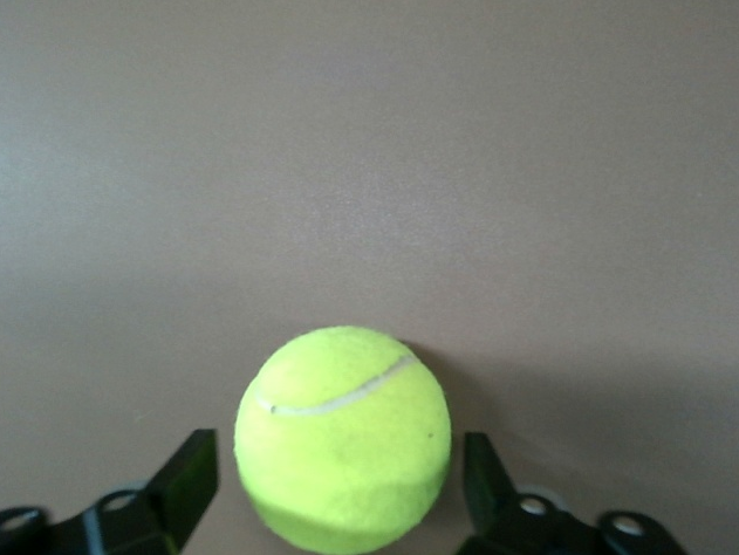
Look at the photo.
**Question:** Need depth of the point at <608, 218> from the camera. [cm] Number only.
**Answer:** 15.5

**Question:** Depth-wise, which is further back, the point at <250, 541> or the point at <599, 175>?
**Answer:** point at <250, 541>

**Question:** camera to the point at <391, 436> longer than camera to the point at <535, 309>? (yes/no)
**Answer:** No

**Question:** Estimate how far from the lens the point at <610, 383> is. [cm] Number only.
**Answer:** 15.1

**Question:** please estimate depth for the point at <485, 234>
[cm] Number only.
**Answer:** 16.5

